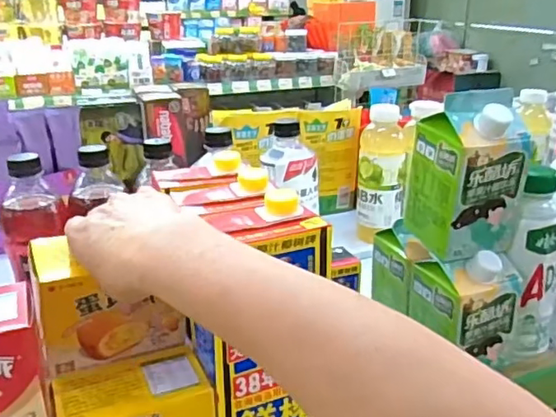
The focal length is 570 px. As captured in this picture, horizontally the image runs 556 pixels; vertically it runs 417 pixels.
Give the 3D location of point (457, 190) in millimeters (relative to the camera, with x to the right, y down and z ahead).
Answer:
(149, -15, 472)

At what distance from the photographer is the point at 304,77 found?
233.3 cm

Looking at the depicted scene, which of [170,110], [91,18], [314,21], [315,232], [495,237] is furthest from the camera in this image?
[314,21]

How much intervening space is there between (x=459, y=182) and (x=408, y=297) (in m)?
0.146

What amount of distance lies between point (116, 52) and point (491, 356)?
186.4cm

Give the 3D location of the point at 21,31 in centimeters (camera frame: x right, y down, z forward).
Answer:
(-95.1, -65.7, 214.9)

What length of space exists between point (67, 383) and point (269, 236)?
18.6 centimetres

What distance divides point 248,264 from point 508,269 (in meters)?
0.312

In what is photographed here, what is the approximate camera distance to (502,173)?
477mm

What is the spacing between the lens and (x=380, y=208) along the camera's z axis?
818 millimetres

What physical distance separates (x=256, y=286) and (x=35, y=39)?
2.162 meters

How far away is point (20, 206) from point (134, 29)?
1.937 meters

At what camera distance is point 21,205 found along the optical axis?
55.9 cm

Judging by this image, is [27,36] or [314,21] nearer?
[27,36]

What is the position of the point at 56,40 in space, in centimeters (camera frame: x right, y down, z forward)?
(-83.3, -63.0, 217.2)

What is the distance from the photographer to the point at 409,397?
0.786ft

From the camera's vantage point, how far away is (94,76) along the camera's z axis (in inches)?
80.61

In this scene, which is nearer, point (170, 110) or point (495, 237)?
point (495, 237)

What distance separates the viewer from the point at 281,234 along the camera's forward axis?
40.1cm

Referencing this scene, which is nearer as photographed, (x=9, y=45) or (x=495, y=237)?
(x=495, y=237)

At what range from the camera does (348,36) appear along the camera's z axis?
2342 millimetres

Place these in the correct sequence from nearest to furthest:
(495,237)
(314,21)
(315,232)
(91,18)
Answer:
(315,232), (495,237), (91,18), (314,21)

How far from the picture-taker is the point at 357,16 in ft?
8.389
